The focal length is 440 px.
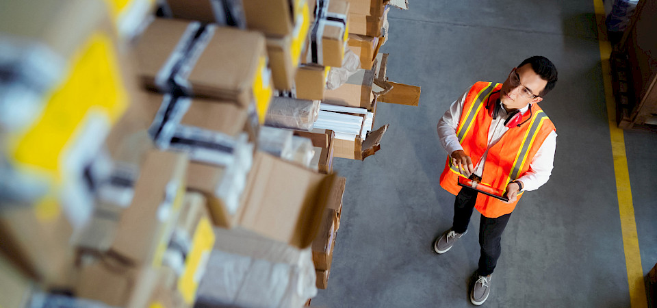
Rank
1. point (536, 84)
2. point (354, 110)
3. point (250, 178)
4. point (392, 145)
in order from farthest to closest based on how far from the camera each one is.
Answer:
point (392, 145)
point (354, 110)
point (536, 84)
point (250, 178)

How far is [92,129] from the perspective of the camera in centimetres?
84

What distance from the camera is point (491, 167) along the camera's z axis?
8.92ft

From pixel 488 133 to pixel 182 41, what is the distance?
6.43 ft

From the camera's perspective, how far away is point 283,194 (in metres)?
1.69

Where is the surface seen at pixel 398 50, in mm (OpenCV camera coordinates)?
(857, -1266, 5352)

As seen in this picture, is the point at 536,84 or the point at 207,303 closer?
the point at 207,303

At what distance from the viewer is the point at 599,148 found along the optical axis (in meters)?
4.50

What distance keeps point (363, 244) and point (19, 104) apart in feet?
11.2

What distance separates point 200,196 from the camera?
125 cm

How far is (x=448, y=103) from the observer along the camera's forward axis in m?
4.85

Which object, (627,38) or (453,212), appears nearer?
(453,212)

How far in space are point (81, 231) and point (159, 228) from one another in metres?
0.17

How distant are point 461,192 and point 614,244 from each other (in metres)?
1.77

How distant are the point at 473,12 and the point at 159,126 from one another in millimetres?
5395

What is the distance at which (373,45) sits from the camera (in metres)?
3.30

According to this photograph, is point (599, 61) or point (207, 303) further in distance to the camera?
point (599, 61)

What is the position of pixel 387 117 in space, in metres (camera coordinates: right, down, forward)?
(0.64, -0.40, 4.76)

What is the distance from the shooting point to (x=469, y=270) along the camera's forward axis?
3.72m

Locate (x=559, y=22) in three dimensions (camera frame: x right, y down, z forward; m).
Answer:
(3.00, -1.70, 5.68)

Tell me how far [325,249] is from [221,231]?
0.90m

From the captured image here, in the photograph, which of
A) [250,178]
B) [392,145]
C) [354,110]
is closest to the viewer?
[250,178]

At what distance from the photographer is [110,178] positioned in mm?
971
